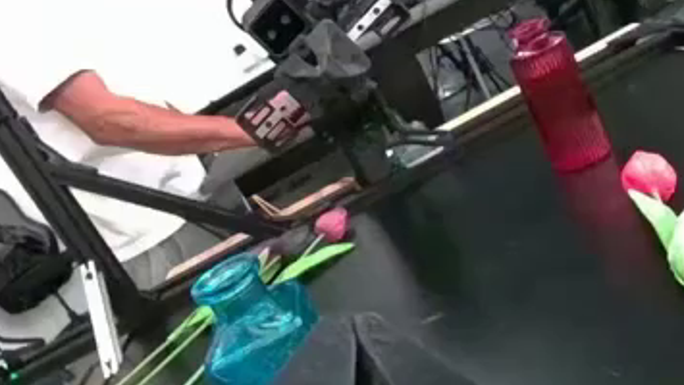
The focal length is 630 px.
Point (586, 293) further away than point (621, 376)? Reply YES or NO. YES
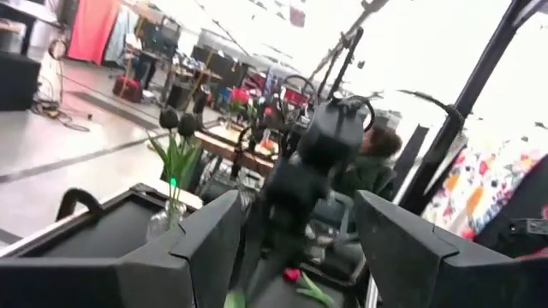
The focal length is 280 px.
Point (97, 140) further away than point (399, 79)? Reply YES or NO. NO
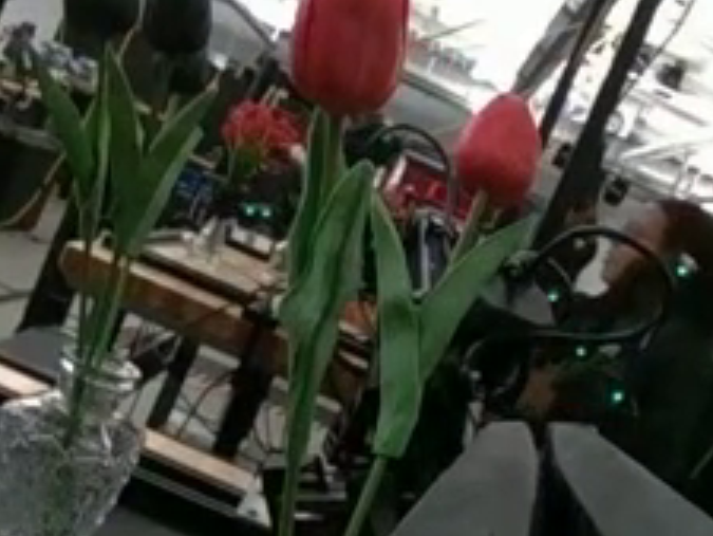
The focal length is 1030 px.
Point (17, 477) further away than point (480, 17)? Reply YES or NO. NO
